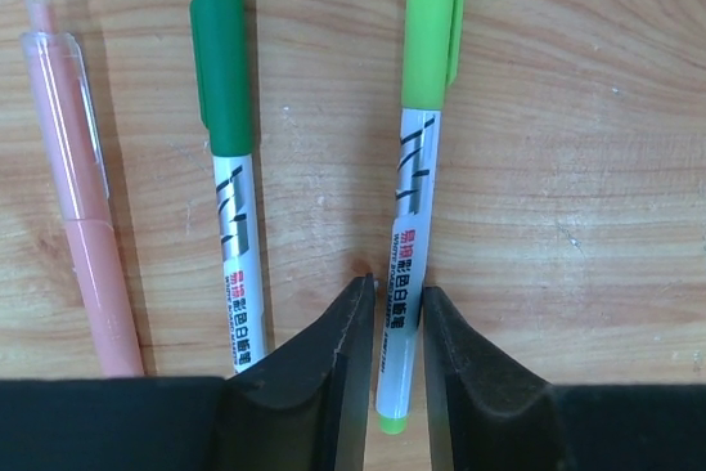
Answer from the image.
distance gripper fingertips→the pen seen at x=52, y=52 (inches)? About 4.2 inches.
